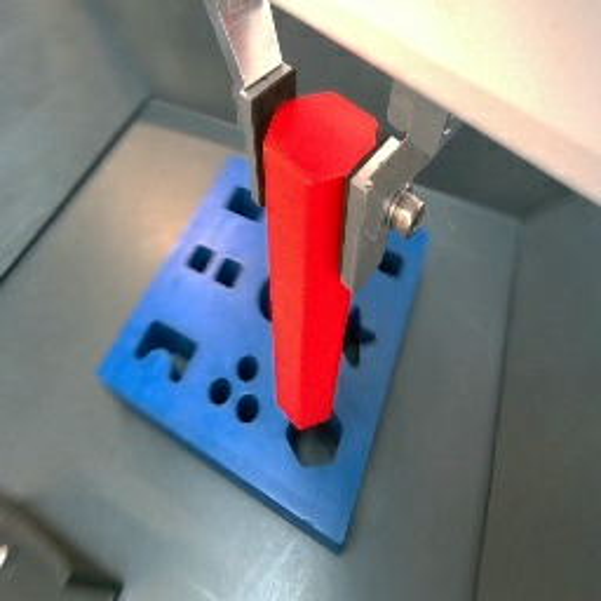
Q1. What distance is the blue block near (x=203, y=388) from the camera at in inches? Round it. Reply in plain English.
A1. The blue block near (x=203, y=388) lies at roughly 12 inches from the camera.

Q2. how far the blue block near (x=203, y=388) from the point at (x=379, y=545)
[inches] Round it. Reply in plain English.
A2. Measured point to point, the blue block near (x=203, y=388) and the point at (x=379, y=545) are 7 inches apart.

Q3. depth from camera for the point at (x=545, y=134)
[inches] Round it. Reply in plain English.
A3. Along the camera's viewing axis, the point at (x=545, y=134) is 3 inches out.

Q4. From the point at (x=484, y=576), how far is the point at (x=73, y=139) in inches? Round it. Reply in plain English.
A4. Between the point at (x=484, y=576) and the point at (x=73, y=139), the distance is 23 inches.

Q5. Looking at this photo, what's the depth of the point at (x=484, y=576) in inches? Round it. Reply in plain English.
A5. The depth of the point at (x=484, y=576) is 11 inches.

Q6. For this photo, is the point at (x=527, y=564) or the point at (x=73, y=139) closer to the camera? Reply in plain English.
A6. In this photo, of the point at (x=527, y=564) and the point at (x=73, y=139), the one closer to the camera is the point at (x=527, y=564).

Q7. Could you check if the point at (x=503, y=548) is closer to the camera than 20 inches? Answer yes or no.
A7. yes

